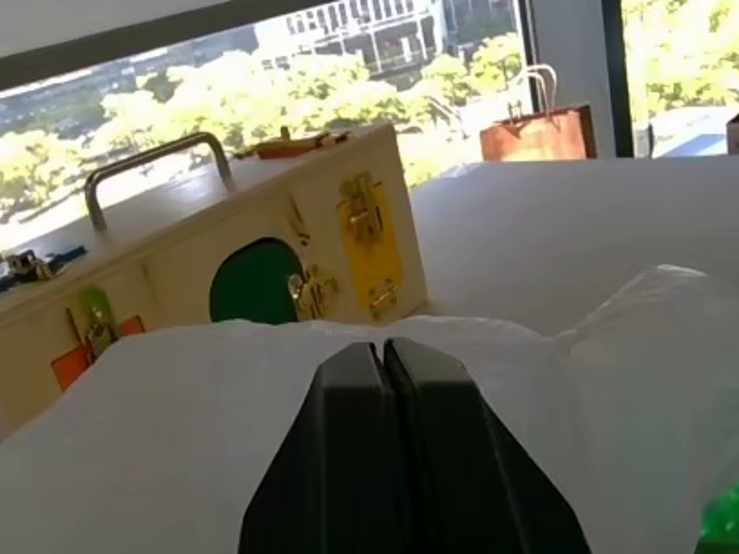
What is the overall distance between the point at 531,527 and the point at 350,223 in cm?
42.0

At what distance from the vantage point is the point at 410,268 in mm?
528

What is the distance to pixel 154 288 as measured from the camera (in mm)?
365

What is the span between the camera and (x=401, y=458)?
0.070 meters

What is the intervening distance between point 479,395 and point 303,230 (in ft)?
1.233

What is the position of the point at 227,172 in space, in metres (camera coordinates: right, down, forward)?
(-0.092, -0.067, 0.456)

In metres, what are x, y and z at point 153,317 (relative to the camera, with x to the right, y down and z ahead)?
(-0.114, 0.021, 0.364)

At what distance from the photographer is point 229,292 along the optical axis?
402 millimetres

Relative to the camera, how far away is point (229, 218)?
403mm

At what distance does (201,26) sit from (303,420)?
2.839 feet

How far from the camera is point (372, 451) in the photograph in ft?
0.224

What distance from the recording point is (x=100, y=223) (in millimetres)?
397

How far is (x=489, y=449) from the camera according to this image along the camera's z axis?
0.070m

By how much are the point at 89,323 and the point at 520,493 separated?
31.0cm

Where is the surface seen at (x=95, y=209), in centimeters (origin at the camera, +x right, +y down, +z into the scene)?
(-15.9, -3.9, 40.2)

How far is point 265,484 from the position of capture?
70mm

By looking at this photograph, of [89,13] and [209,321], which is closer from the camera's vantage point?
[209,321]

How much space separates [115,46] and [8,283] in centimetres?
52.3

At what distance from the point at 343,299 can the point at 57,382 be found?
0.200 m
